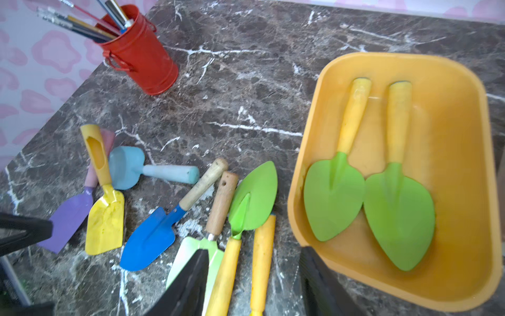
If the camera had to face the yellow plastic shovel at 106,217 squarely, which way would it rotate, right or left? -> Left.
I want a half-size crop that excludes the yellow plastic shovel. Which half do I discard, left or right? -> Left.
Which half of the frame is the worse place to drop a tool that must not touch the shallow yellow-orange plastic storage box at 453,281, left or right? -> Right.
